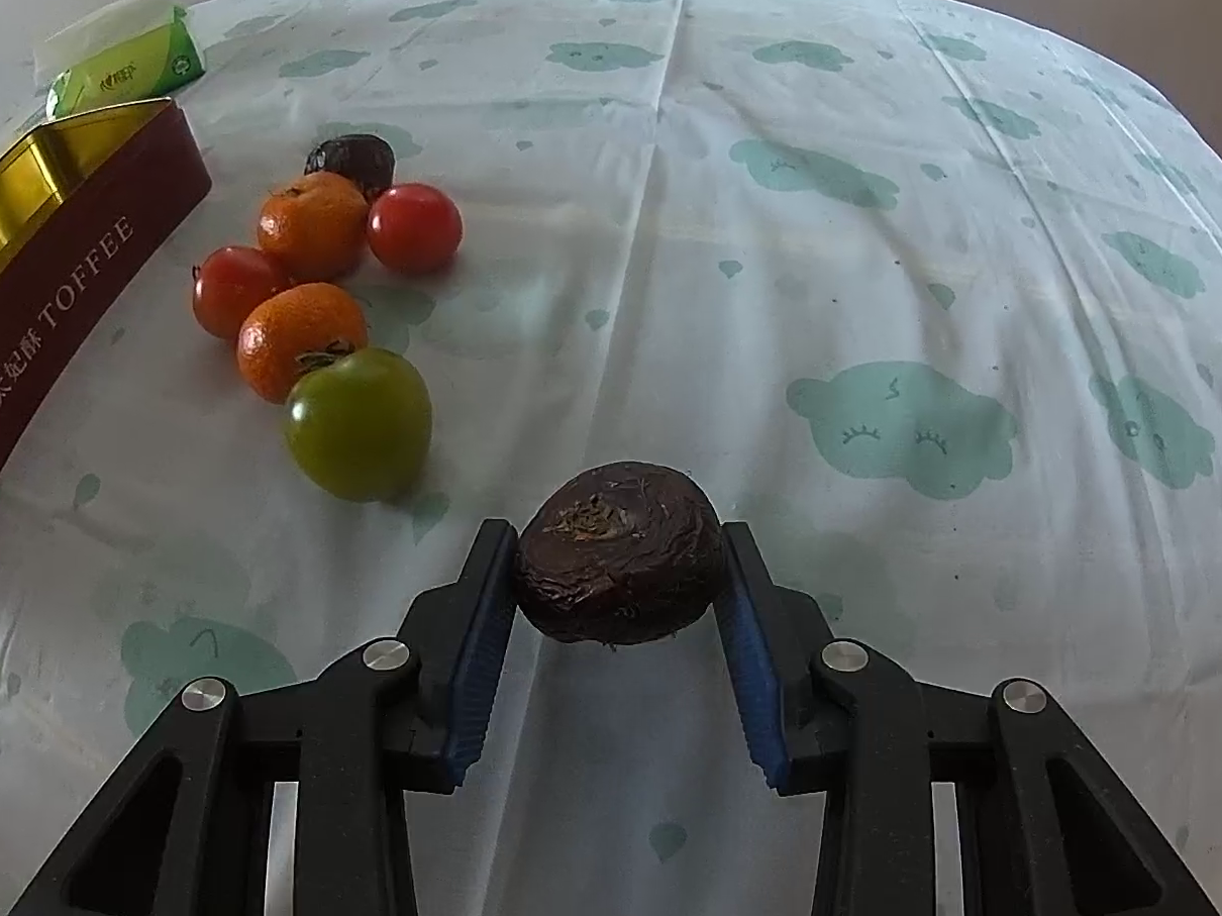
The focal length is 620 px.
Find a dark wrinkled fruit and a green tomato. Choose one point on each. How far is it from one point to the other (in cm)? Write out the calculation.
Dark wrinkled fruit: pixel (622, 550), depth ≈ 9.8 cm
Green tomato: pixel (359, 414), depth ≈ 13.0 cm
Difference in the image plane ≈ 6.1 cm
Depth difference = 13.0 - 9.8 = 3.2 cm
Straight-line distance = sqrt(difference in the image plane^2 + depth difference^2) = sqrt(6.1^2 + 3.2^2) = 6.9 cm
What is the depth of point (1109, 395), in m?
0.166
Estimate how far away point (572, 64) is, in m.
0.309
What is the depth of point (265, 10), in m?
0.456
